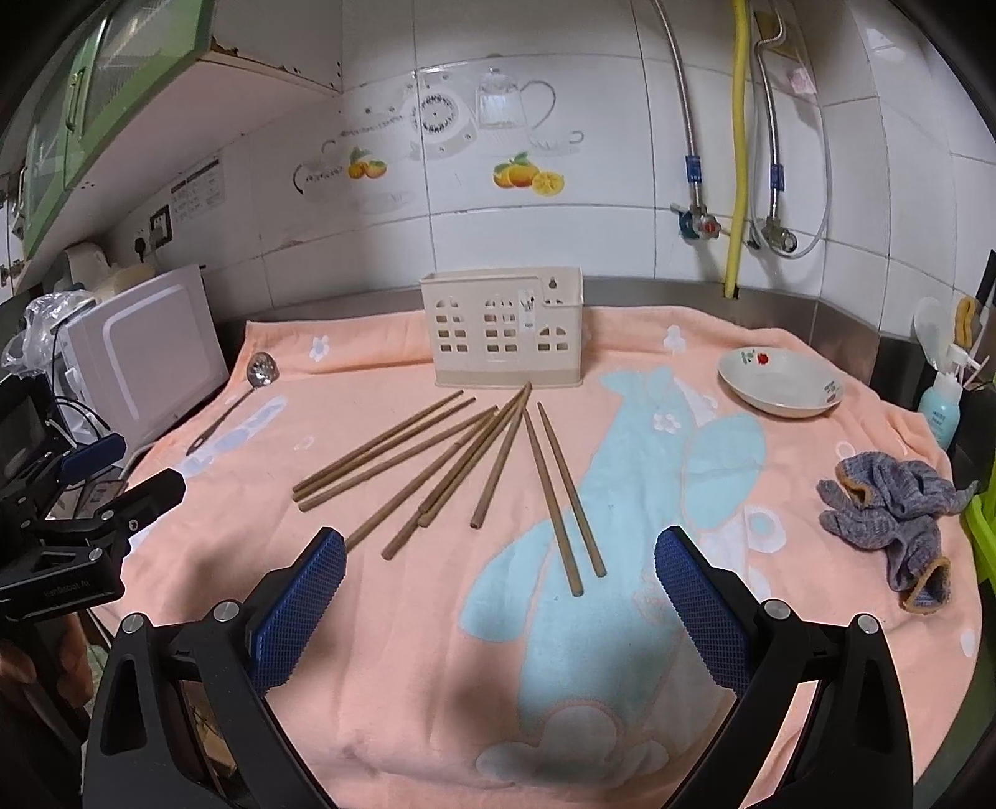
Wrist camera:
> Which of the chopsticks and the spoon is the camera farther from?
the spoon
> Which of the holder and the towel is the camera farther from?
the holder
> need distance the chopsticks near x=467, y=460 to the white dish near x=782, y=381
0.438 meters
